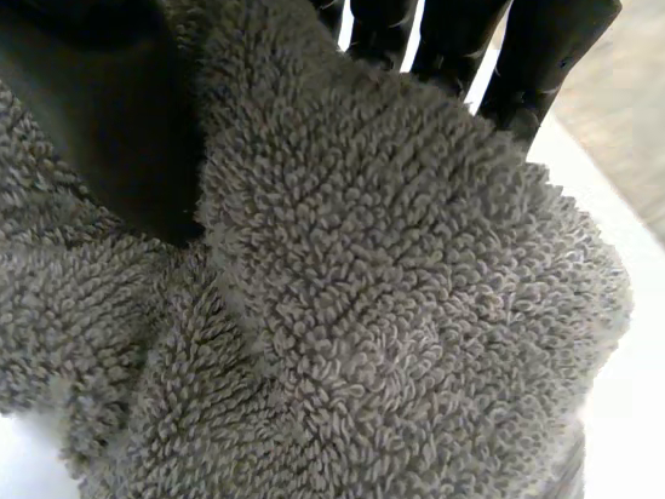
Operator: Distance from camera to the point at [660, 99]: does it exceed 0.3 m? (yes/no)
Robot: yes
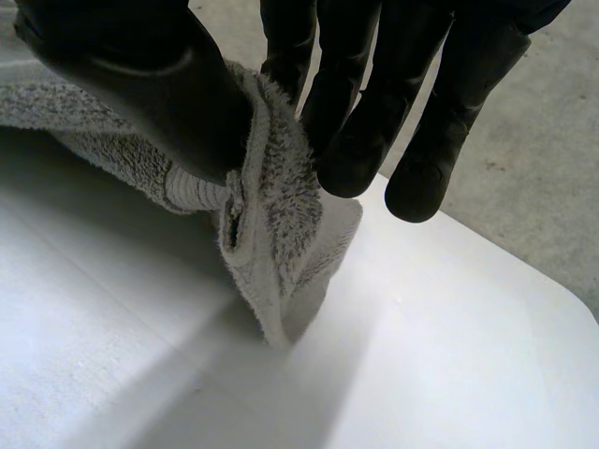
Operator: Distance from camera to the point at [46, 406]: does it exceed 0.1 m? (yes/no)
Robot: yes
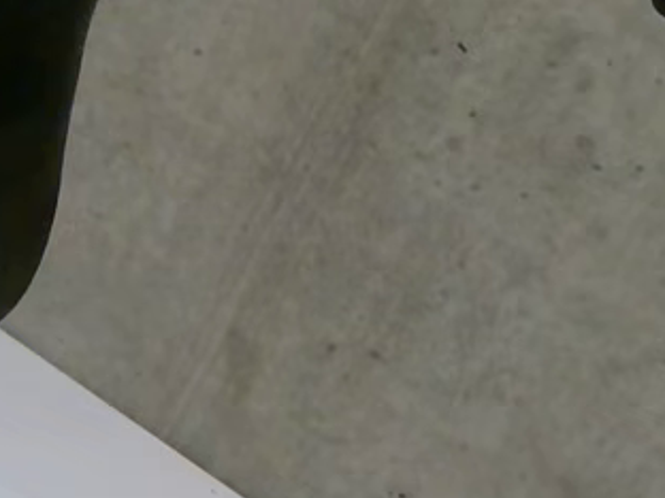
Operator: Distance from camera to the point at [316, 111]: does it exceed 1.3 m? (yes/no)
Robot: no
